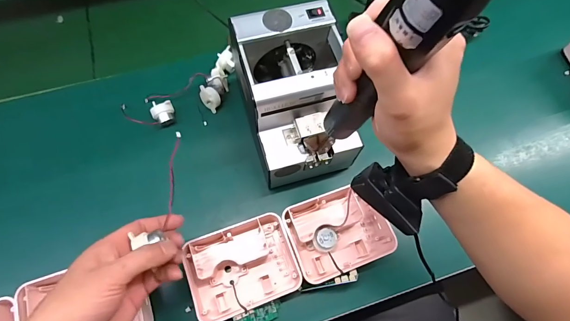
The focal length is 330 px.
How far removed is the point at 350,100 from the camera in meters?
0.25

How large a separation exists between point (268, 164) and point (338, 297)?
20.1cm

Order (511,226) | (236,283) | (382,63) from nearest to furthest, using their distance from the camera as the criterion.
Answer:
1. (382,63)
2. (511,226)
3. (236,283)

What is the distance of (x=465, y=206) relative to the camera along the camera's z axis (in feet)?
0.86

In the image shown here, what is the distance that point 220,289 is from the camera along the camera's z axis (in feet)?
1.34

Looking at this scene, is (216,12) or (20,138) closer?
(20,138)

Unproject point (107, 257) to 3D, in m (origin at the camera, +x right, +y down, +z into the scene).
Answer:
(-0.154, 0.084, 0.284)

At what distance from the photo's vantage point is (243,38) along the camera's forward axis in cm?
38.2

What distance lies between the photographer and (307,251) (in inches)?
17.17

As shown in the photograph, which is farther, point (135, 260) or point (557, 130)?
point (557, 130)

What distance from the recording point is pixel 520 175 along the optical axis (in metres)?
0.51

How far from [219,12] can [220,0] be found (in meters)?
0.03

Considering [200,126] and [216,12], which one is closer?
[200,126]

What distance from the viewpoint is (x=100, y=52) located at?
0.57 m

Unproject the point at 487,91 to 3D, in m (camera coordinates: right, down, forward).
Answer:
(0.382, -0.129, 0.615)

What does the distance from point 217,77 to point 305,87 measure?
0.18 meters

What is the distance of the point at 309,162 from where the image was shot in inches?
16.16

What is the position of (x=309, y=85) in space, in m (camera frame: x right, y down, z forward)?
(0.028, -0.083, 0.366)

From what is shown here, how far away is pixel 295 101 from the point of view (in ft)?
1.22

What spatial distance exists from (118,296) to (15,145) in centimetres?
37.0

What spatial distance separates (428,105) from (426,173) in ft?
0.21

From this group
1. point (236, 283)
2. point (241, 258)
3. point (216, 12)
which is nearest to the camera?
point (236, 283)

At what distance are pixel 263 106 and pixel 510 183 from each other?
24.6 cm
